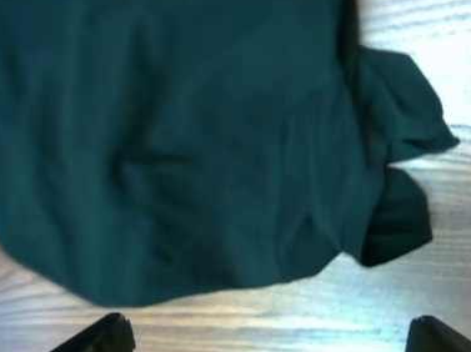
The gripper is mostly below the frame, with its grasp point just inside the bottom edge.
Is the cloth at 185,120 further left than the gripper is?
Yes.
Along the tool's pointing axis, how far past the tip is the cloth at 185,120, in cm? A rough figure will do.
Roughly 24 cm.
